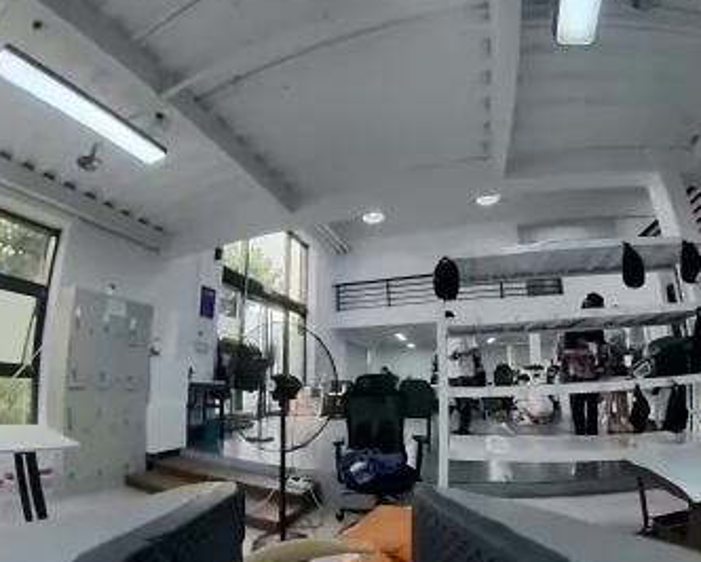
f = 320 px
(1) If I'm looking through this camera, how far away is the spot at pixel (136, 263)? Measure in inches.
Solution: 137.4
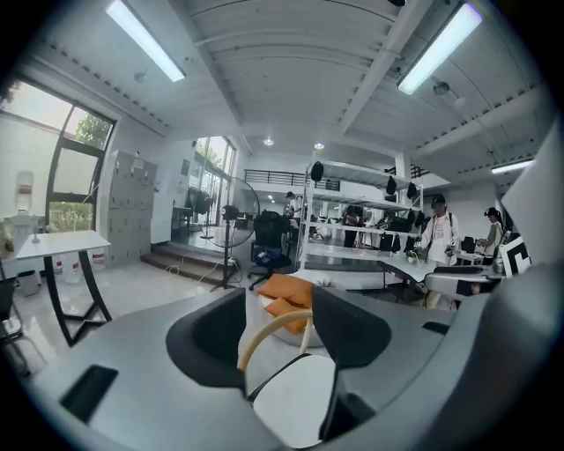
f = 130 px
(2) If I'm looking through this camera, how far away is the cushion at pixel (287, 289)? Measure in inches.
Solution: 51.0
